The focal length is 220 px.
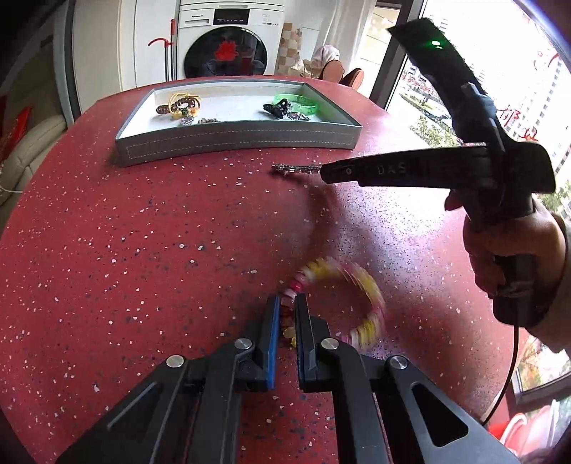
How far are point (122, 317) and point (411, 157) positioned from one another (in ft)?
0.614

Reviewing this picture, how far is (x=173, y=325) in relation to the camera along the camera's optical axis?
112mm

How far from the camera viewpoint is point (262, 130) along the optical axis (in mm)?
210

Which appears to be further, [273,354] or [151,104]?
[151,104]

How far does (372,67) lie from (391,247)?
5.955 feet

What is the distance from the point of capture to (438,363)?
12.0 cm

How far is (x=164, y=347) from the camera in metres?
0.103

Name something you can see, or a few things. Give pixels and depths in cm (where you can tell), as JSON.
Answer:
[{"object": "bead bracelet", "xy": [335, 299]}, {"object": "red table", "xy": [142, 250], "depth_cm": 13.6}]

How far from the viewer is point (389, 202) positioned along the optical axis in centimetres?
21.5

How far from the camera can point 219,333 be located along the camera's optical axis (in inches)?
4.55

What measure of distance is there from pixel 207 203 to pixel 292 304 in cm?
10.6

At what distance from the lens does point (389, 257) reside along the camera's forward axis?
17.0cm

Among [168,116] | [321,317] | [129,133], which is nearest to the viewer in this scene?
[321,317]

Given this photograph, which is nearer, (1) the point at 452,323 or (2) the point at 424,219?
(1) the point at 452,323

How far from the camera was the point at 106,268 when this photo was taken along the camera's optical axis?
12.0 cm

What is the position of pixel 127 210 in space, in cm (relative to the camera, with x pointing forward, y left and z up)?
(15.2, 13.9, 2.9)

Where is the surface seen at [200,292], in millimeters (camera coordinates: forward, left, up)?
(128, 55, -30)

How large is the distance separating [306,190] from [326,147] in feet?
0.305
